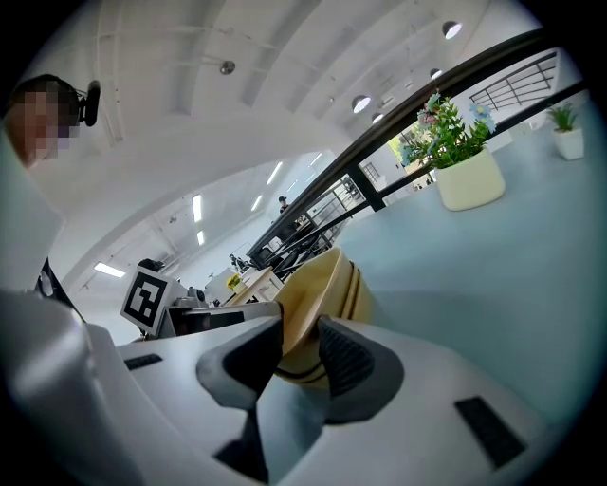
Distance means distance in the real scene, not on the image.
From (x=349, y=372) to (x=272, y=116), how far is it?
4.004 metres

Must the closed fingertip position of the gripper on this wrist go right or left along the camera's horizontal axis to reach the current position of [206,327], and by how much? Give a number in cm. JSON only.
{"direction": "left", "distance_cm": 9.1}

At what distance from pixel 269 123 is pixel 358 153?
313.9 centimetres

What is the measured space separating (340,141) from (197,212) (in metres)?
4.967

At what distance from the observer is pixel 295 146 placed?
280.1cm

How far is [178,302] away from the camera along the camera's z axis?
125 millimetres

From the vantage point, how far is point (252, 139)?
7.007 feet

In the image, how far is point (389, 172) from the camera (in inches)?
198.01

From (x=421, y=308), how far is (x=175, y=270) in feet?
20.139

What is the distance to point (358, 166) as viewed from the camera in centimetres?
52.3

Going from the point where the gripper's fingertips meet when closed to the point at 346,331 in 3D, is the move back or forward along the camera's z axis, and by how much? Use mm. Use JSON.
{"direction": "back", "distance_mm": 29}

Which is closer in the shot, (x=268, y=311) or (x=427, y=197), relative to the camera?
(x=268, y=311)

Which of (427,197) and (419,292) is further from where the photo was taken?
(427,197)

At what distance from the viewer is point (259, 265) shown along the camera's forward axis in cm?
172.1

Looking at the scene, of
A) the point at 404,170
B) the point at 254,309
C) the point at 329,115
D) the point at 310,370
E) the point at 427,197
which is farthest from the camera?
the point at 404,170

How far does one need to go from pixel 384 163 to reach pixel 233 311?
687.5 centimetres

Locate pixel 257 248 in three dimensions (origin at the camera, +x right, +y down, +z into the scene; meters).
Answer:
(-0.492, 0.021, 1.519)

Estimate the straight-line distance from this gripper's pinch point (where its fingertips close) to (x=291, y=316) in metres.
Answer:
0.082

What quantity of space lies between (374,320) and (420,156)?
0.952ft

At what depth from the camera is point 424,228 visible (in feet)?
0.715

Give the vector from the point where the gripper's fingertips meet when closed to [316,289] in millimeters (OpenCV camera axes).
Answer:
(26, 9, 91)

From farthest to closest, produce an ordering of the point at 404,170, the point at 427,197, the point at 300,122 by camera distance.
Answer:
the point at 404,170 > the point at 300,122 > the point at 427,197

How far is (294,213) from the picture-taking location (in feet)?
2.925

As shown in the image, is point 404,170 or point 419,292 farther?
point 404,170

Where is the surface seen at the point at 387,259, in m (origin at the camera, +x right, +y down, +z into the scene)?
(0.153, 0.024, 0.237)

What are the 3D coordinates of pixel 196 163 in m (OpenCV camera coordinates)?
(-1.400, -1.093, 1.490)

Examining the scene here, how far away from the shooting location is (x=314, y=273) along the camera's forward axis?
0.205m
